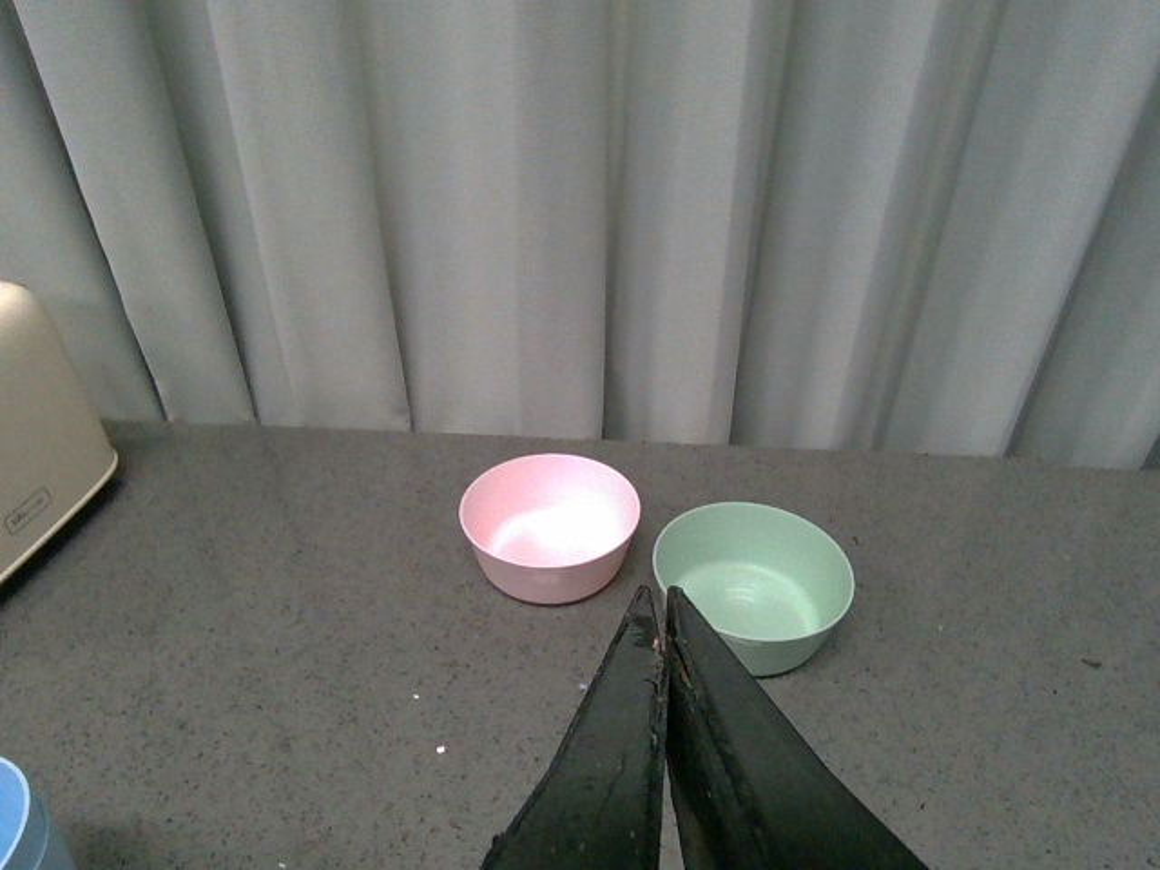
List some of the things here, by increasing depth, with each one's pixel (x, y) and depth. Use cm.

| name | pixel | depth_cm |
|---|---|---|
| green bowl | [773, 584] | 47.6 |
| beige plastic appliance | [57, 454] | 50.7 |
| pink bowl | [551, 528] | 53.0 |

